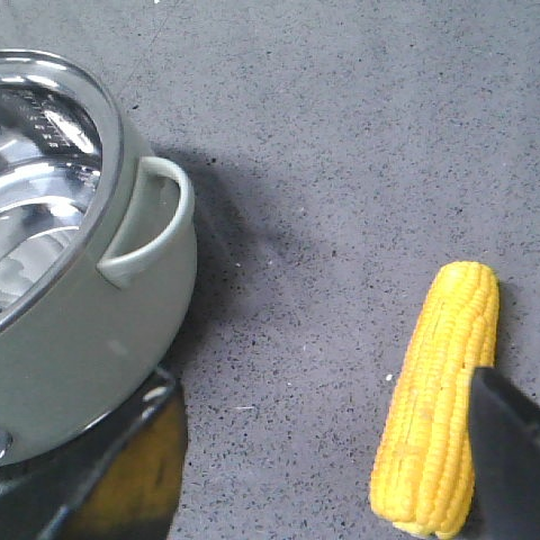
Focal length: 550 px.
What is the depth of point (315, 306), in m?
0.39
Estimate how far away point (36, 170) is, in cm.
41.6
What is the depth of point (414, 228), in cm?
40.7
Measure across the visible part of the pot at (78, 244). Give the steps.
Physical size ≈ 22.4 cm
Edge pixels: (77, 66), (77, 434)
Size in pixels = 434 − 66 = 368 px
